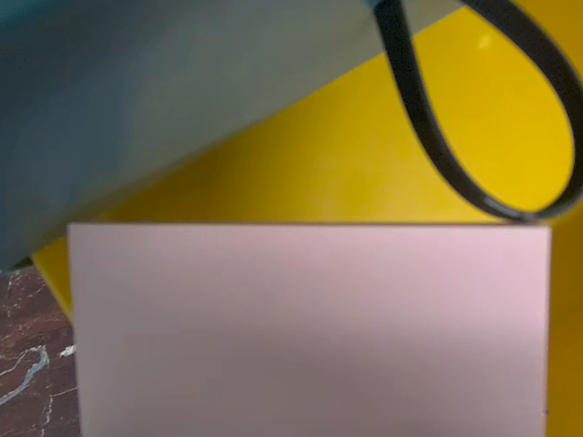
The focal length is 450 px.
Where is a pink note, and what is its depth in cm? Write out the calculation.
Position in the image: (316, 372)
Edge pixels: (81, 414), (543, 415)
Size in pixels = √((543 − 81)² + (415 − 414)²) = 462 px
True size ≈ 7.2 cm
Distance from the camera = focal length × true size / size in pixels = 450 × 7.2 / 462 = 7.0 cm
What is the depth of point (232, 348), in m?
0.071
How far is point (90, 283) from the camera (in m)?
0.072
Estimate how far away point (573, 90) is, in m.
0.070
